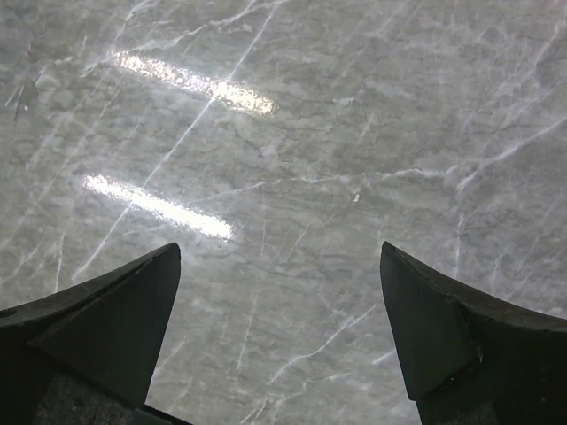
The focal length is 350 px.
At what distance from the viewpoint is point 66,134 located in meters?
0.334

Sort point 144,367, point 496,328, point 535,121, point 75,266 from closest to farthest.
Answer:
1. point 496,328
2. point 144,367
3. point 535,121
4. point 75,266

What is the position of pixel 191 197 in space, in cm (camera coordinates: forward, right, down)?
(32.6, -9.2, -1.2)

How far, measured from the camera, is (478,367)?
0.071m

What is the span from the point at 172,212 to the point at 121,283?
23.9cm

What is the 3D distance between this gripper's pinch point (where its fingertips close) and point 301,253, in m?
0.172

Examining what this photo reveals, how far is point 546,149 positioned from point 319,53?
7.99 inches

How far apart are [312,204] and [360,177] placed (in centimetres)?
4.8

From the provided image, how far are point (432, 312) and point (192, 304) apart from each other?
0.947 ft

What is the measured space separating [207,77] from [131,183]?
124 mm

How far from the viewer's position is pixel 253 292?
1.086 ft

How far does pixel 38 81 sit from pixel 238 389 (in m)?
0.358

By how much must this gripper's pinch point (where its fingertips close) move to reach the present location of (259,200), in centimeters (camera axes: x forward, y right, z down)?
(16.9, -2.3, -2.8)

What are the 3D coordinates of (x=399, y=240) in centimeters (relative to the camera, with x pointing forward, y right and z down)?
(30.7, 9.6, 2.6)

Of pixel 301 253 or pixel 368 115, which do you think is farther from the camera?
pixel 301 253

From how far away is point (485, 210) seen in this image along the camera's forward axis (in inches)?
11.57

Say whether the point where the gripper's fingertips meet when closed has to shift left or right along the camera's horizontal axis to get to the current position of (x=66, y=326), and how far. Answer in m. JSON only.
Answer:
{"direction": "left", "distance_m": 0.044}

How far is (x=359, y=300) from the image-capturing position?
31.9cm

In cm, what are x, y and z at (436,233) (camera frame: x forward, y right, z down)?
(30.2, 12.7, 2.0)

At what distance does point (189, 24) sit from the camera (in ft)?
0.999

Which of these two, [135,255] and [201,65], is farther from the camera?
[135,255]

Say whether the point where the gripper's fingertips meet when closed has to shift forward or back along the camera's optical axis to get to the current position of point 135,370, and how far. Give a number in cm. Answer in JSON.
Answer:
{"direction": "back", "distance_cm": 4.0}

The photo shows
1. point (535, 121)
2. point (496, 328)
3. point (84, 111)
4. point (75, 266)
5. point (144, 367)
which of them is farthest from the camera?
point (75, 266)

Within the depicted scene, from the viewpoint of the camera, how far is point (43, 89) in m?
0.331

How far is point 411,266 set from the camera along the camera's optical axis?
116 millimetres

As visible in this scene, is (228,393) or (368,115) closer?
(368,115)

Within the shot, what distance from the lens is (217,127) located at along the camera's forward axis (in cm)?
31.4
